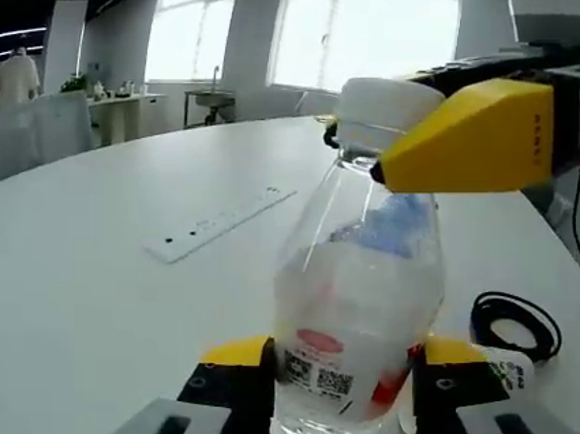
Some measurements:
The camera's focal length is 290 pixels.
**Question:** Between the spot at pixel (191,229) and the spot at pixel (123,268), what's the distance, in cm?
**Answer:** 11.1 centimeters

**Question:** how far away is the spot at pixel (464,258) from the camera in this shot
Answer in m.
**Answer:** 0.349 meters

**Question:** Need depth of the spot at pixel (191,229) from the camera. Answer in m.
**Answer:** 0.361 meters

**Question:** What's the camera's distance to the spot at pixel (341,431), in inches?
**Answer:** 3.8 inches

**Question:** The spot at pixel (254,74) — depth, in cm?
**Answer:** 278.8 centimeters

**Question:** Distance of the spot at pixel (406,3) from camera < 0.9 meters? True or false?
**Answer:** false

